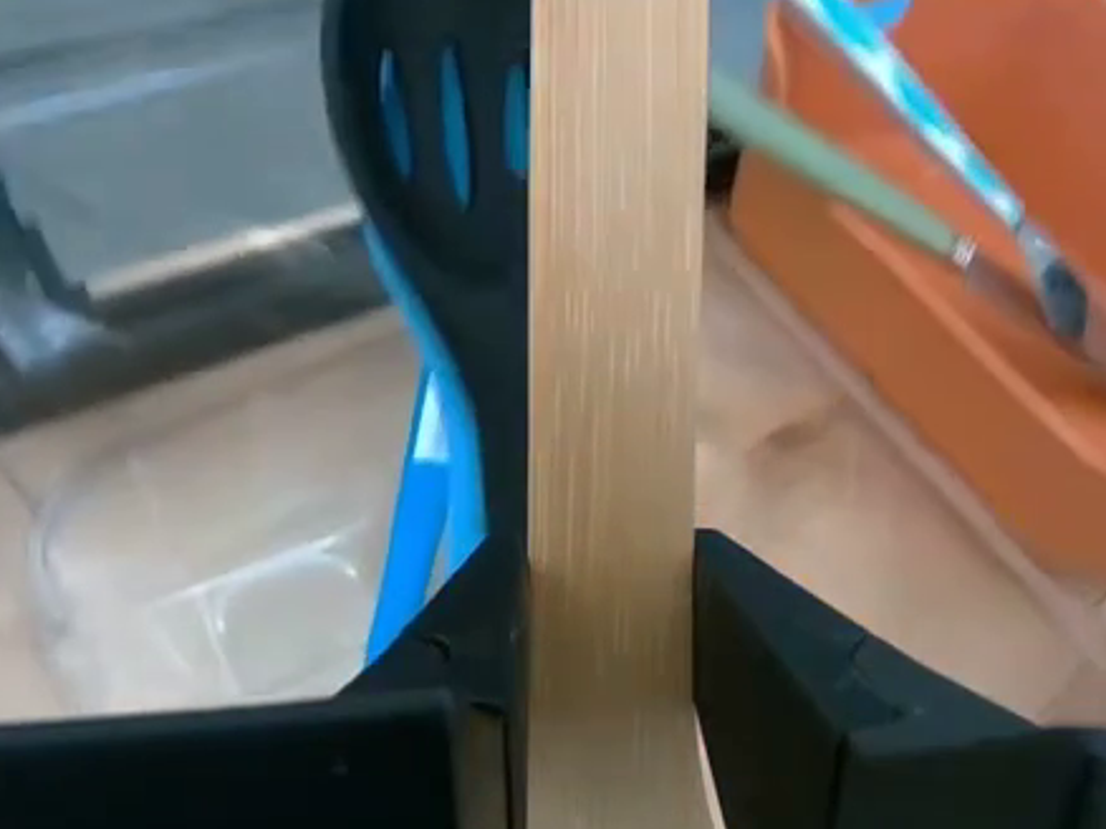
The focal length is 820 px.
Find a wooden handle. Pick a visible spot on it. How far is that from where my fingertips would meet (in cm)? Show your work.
Where the fingertips would meet: pixel (631, 572), depth ≈ 11.0 cm
Wooden handle: pixel (619, 822), depth ≈ 9.2 cm
Ahead = object depth - fingertip depth = 9.2 - 11.0 = -1.8 cm
Right of the fingertips ≈ -0.3 cm
Down from the fingertips ≈ 2.5 cm
Distance = √(ahead² + right² + down²) = √((-1.8)² + (-0.3)² + 2.5²) = 3.1 cm
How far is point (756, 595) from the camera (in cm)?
8.8
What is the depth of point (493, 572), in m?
0.091
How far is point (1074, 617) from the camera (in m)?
0.238
